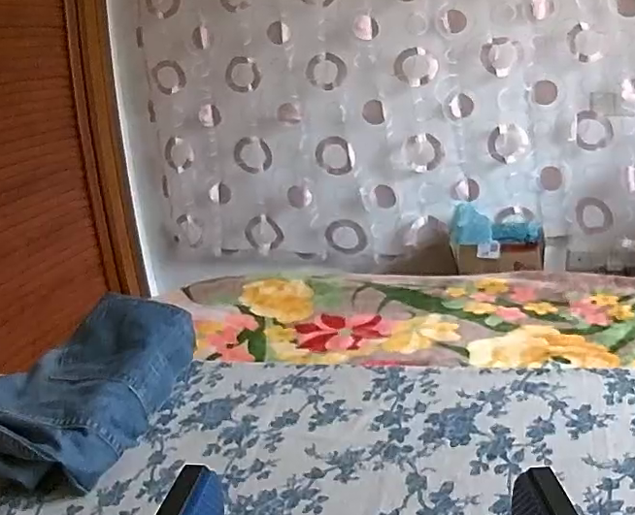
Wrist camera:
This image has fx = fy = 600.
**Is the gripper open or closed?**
Open

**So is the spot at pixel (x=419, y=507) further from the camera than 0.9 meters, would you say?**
Nope.

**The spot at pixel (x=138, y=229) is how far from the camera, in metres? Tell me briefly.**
Estimated at 2.43 meters.

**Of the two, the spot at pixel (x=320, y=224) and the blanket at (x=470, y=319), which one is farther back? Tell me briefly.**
The spot at pixel (x=320, y=224) is deeper.

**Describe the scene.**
A bed or similar surface is covered with a white cloth with blue flowers, and a colorful floral blanket lies beyond it. Folded blue fabric sits on the left beside a reddish-brown wooden panel. A sheer curtain with circle patterns hangs at the back, with a box and some blue plastic in front of it.

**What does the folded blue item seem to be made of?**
Denim

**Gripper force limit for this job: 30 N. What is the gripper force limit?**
30 N

